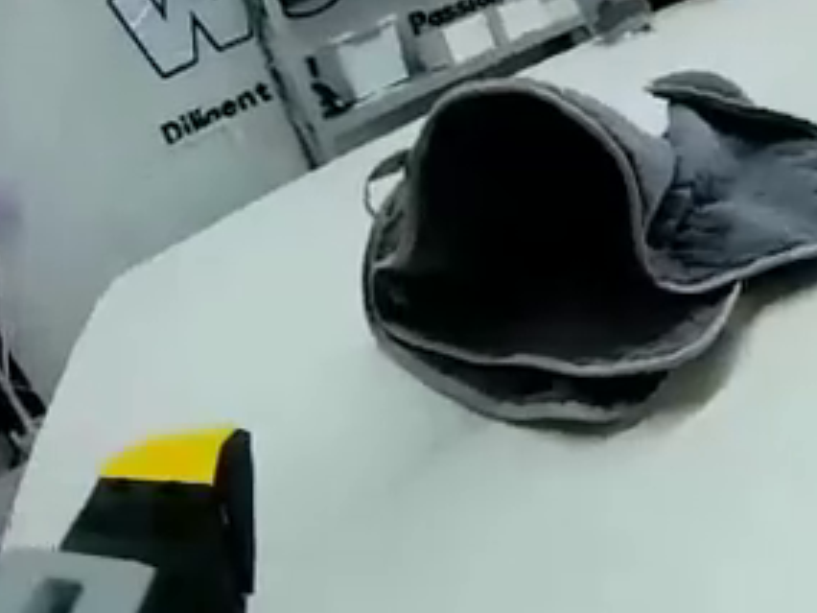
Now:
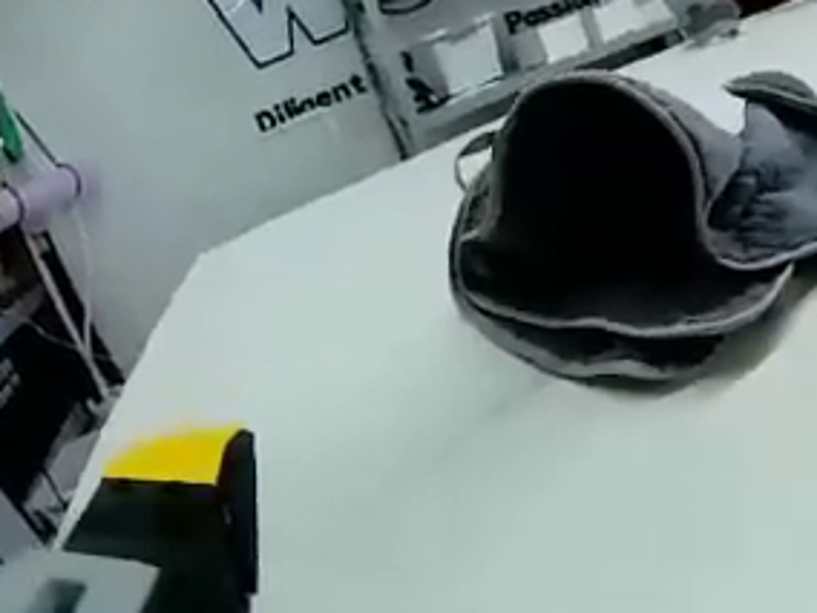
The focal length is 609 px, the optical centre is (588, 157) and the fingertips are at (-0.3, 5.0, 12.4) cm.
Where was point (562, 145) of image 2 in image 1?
[483, 161]
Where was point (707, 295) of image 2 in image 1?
[650, 323]
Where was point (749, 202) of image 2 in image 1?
[685, 216]
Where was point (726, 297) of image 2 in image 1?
[670, 324]
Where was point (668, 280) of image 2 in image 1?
[607, 308]
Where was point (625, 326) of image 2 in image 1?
[562, 363]
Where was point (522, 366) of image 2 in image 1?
[452, 406]
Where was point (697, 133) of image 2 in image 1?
[630, 144]
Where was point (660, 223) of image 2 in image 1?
[594, 244]
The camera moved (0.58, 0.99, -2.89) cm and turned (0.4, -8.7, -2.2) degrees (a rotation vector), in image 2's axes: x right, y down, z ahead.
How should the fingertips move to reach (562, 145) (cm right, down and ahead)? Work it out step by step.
Match in image 1: (483, 161)
Lens distortion: small
Without the rotation = (483, 161) rotated by (-0.4, 8.7, 2.2) degrees = (576, 163)
Parallax in y = 163 - 145 = 18 px
Pixels from centre = 163 - 157 = 6 px
Depth = (focal length * move down - pixels from centre * move ahead) / parallax = (609 * 0.99 - 6 * (-2.89)) / 18 = (602.91 - (-17.34)) / 18 = 620.25 / 18 = 34.5 cm
Right of the camera = (x - centre x) * depth / focal length = (562 - 588) * 34.5 / 609 = -1.5 cm
Down from the camera = (y - centre y) * depth / focal length = (145 - 157) * 34.5 / 609 = -0.7 cm
From the fingertips = (right, down, depth) - fingertips = (-1.5, -0.7, 34.5) - (-0.3, 5.0, 12.4) = (-1.2, -5.7, 22.1) cm
Between the fingers? no
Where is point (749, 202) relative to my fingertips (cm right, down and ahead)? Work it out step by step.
Match in image 1: (685, 216)
Lens distortion: too large to triangulate
Estimated depth ~ 34.9 cm
Right of the camera ~ 9.5 cm
Down from the camera ~ 2.6 cm
From the fingertips = (right, down, depth) - fingertips = (9.5, 2.6, 34.9) - (-0.3, 5.0, 12.4) = (9.8, -2.4, 22.5) cm
Between the fingers? no
